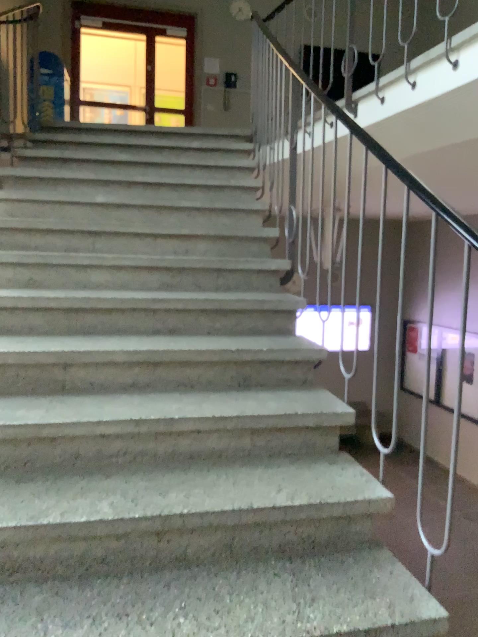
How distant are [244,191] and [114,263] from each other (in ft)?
3.89

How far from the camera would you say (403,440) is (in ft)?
5.16

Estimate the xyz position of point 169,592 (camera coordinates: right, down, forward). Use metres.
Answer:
(-0.17, 0.68, 1.29)

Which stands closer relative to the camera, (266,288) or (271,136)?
(266,288)

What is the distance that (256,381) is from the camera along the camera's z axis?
6.60 ft

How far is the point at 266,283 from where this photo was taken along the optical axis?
257cm

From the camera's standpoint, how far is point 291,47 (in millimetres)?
3873

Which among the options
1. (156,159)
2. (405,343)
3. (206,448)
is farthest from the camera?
(156,159)

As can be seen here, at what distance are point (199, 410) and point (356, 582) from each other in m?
0.71

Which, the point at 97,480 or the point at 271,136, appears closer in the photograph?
the point at 97,480

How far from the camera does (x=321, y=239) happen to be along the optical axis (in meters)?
2.17

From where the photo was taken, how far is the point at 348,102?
3.18 m

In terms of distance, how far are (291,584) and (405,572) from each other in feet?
1.00

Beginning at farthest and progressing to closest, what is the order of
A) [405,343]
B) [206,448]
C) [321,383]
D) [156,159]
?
[156,159]
[321,383]
[206,448]
[405,343]

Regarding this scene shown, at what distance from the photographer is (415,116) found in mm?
2789

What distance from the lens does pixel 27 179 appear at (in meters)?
3.34

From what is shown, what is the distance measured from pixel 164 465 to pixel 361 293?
0.84 meters

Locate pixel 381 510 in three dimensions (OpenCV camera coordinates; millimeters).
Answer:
(402, 559, 1509)

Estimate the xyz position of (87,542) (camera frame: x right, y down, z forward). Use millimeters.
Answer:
(-383, 587, 1362)

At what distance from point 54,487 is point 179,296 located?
1.09 m

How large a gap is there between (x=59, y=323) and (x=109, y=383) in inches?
16.3

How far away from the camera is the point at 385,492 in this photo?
154 cm

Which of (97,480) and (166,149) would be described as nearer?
(97,480)
